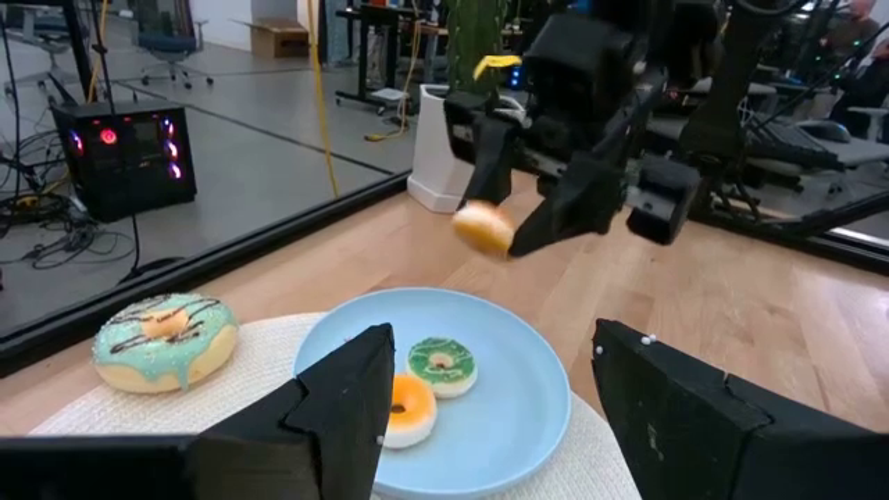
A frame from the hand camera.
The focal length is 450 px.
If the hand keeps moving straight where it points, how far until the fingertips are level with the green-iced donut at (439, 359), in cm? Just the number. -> 18.0
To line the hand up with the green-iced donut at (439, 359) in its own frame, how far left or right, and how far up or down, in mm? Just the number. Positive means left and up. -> 17, -124
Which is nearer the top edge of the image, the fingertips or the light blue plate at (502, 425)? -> the fingertips
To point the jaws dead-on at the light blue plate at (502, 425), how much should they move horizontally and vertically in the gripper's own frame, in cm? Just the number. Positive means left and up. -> -2.5, -15.2
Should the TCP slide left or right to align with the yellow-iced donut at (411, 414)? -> left
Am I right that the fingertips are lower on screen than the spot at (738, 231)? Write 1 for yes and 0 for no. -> 1
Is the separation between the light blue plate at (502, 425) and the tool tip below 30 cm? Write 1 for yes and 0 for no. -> 1
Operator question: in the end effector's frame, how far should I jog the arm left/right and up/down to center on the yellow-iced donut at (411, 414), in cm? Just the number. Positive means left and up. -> 3.3, -13.0
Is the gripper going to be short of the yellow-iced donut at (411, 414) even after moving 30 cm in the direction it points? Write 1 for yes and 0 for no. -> 0
